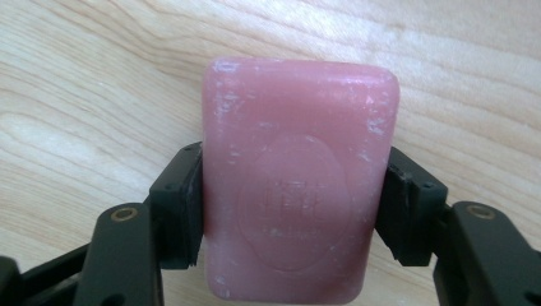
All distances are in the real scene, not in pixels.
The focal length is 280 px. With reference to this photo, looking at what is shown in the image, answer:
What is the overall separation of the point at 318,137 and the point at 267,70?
2.0 centimetres

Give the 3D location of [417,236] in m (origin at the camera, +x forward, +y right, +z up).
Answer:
(0.071, 0.038, -0.022)

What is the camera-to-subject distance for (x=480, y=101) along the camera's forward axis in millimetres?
100

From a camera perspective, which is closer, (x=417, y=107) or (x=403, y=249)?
(x=403, y=249)

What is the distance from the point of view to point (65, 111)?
4.12 inches

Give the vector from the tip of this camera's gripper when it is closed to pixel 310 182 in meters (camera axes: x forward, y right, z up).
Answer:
(-0.040, 0.002, -0.001)

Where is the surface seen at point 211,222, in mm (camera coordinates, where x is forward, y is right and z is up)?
(78, -17, -20)

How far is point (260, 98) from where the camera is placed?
67mm

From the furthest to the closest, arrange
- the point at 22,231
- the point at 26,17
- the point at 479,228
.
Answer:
the point at 22,231 > the point at 26,17 > the point at 479,228

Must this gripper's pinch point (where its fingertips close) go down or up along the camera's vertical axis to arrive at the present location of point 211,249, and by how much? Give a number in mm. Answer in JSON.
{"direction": "down", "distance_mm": 21}

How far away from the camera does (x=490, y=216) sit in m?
0.065

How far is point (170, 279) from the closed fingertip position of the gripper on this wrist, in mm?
75

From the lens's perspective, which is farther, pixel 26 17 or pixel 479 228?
pixel 26 17

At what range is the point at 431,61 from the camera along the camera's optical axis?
0.319ft

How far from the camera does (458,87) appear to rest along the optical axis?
99 millimetres

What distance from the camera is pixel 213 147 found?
71 millimetres

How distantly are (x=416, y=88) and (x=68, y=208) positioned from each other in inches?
5.77

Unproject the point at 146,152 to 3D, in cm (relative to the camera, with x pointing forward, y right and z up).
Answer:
(10.8, -4.9, 0.0)

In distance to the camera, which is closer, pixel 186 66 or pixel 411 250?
pixel 411 250

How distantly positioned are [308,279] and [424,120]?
7.1 cm

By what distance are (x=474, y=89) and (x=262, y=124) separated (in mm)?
83

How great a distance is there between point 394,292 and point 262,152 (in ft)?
0.340

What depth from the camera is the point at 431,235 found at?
0.071m

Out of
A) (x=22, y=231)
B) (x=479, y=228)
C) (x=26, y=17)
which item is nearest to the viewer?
(x=479, y=228)

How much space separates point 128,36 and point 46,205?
0.260 feet

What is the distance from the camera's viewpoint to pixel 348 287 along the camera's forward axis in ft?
0.268

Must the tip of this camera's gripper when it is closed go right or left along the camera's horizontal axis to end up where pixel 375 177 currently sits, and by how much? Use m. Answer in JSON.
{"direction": "right", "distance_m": 0.019}
